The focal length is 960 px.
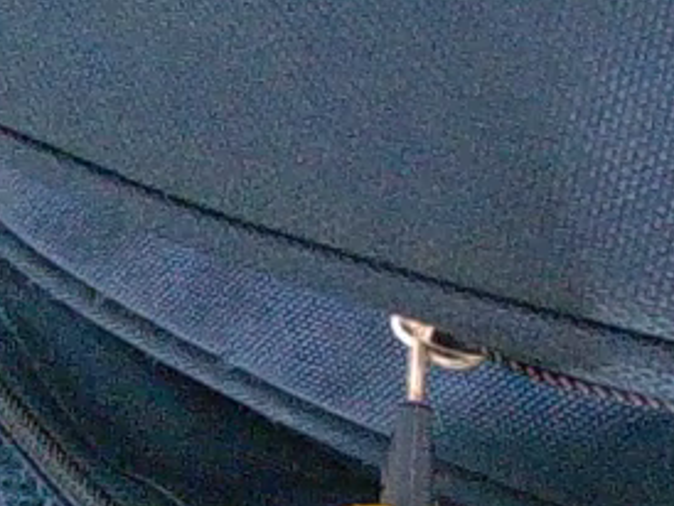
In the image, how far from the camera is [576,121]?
7.8 centimetres

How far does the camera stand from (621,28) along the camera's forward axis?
0.075 metres

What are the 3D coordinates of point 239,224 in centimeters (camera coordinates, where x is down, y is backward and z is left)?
(-0.3, -10.1, 1.0)

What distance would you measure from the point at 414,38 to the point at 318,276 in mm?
25

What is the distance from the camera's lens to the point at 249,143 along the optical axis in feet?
0.325

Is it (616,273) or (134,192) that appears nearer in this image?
(616,273)

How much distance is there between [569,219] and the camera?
3.11 inches

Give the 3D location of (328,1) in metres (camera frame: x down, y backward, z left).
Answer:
(-0.025, -0.093, 0.001)

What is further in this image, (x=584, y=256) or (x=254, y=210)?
(x=254, y=210)

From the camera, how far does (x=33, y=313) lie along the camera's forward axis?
0.520ft

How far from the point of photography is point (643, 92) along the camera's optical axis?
0.074 meters

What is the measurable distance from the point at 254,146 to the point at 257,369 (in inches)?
1.31

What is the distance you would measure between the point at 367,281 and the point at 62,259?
0.209 feet

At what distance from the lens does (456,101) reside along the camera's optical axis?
8.5cm

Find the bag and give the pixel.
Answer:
(559,38)

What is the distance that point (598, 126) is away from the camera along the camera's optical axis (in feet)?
0.252

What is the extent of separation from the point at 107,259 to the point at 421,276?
0.060 meters
